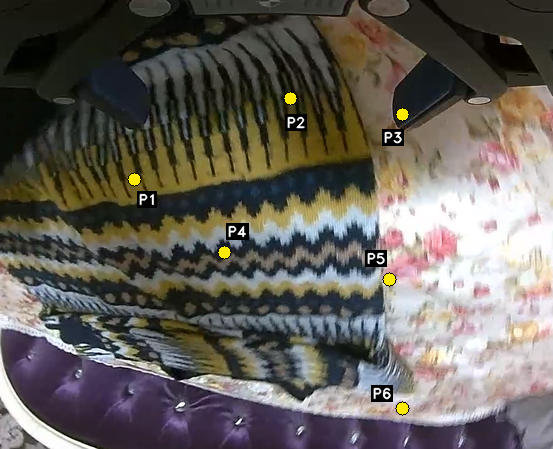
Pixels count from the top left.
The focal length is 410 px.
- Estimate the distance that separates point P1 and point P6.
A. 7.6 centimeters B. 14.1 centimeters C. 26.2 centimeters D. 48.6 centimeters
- D
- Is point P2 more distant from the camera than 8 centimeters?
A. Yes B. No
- A
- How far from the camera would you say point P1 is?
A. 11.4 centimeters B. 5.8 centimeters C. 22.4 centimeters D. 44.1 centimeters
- C
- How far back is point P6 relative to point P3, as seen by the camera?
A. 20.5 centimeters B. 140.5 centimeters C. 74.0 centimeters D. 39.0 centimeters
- D
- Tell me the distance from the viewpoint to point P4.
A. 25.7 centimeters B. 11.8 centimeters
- A
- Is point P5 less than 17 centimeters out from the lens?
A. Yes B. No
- B
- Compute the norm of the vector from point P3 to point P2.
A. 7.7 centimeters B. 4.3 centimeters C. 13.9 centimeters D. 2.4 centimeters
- A
